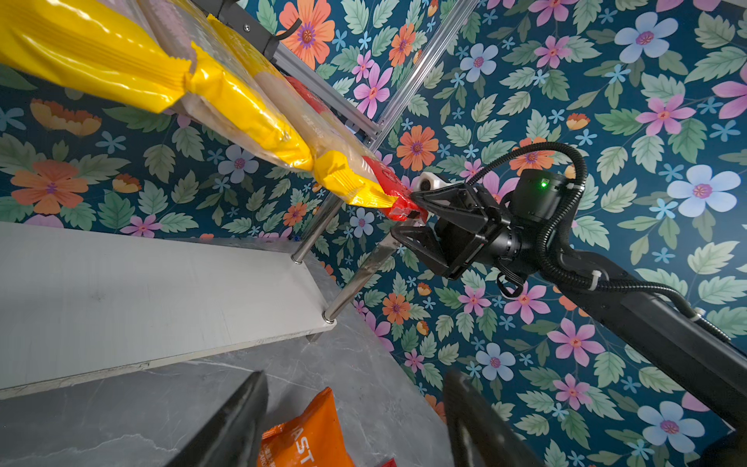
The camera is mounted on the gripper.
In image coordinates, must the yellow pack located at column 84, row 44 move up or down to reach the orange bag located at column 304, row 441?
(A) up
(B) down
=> B
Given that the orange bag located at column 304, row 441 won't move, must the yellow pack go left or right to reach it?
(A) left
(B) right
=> B
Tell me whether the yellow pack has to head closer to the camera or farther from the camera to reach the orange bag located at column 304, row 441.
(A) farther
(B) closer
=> A
